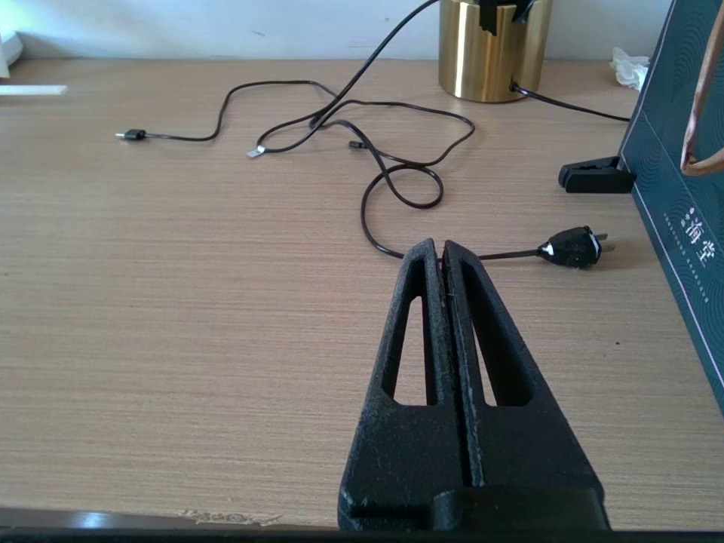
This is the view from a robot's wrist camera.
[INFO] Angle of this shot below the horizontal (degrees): 47
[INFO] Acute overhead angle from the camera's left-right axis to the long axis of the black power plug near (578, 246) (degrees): 10
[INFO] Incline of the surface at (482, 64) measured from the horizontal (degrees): 89
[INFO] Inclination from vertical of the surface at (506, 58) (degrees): 2
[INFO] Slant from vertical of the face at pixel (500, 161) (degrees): 90
